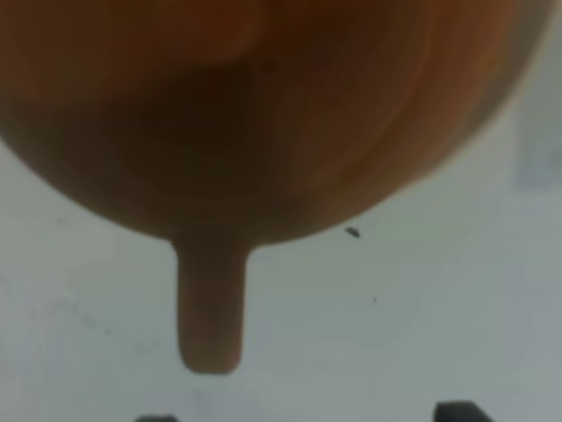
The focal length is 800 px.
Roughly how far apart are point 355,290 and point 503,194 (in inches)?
1.60

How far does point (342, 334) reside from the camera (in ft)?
0.65

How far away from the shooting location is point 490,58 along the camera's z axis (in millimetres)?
169

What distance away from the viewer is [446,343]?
0.643ft

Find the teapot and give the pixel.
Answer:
(247,99)

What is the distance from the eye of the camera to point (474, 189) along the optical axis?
18.0 cm

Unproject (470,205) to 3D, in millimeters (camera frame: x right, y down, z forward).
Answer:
(43, -1, 182)

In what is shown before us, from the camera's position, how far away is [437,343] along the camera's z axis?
19.6 cm

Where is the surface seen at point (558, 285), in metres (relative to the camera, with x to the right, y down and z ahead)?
(0.065, 0.017, 0.188)

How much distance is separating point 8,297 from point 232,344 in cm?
5.6

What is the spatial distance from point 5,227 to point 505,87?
0.385 feet

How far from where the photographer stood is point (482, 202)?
0.594 ft

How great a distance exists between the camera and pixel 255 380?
20.3 centimetres

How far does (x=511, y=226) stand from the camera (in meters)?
0.18

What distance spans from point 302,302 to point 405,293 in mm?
25
